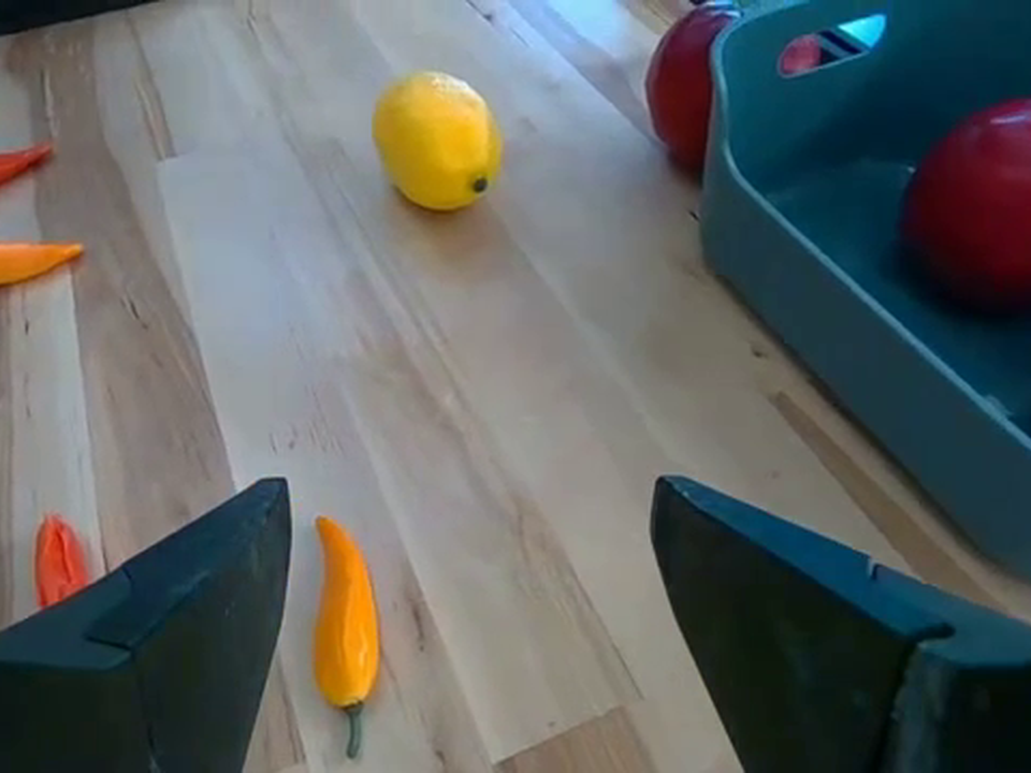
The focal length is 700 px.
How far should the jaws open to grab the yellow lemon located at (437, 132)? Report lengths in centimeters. 4.8 cm
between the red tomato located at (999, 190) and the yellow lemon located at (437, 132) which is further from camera The yellow lemon
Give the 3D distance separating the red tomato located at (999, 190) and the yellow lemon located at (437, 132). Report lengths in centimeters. 18.9 cm
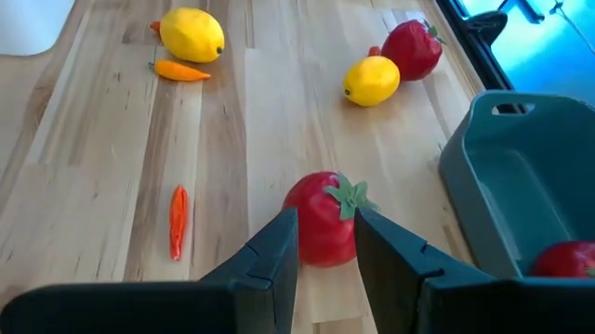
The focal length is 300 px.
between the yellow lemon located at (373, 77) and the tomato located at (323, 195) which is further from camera The yellow lemon
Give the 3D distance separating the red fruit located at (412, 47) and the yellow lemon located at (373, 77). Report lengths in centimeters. 6.5 cm
